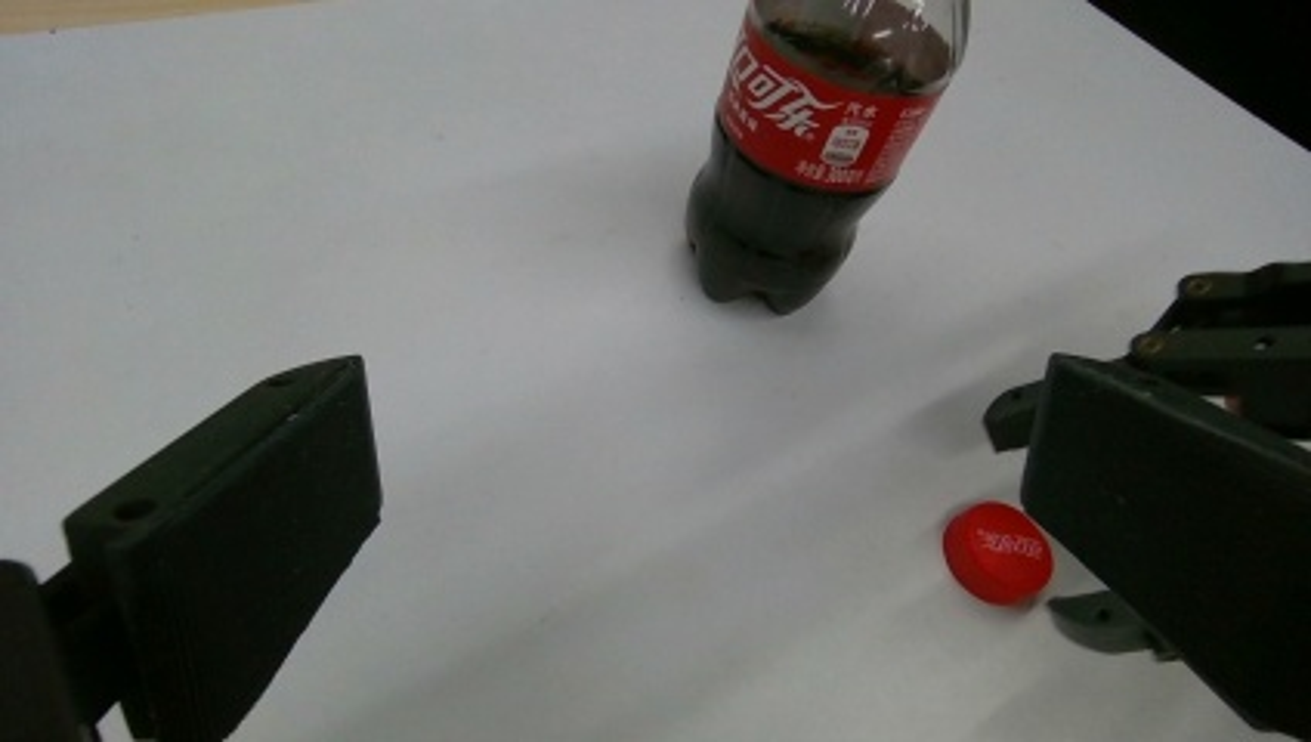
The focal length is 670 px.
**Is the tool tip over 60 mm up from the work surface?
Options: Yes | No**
Yes

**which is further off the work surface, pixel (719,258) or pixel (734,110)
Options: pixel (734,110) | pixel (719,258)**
pixel (734,110)

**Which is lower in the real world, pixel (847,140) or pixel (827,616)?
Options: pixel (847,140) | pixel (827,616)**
pixel (827,616)

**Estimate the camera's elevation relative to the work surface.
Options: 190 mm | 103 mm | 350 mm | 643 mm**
190 mm

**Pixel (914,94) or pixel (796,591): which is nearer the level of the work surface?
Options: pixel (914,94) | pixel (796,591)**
pixel (796,591)

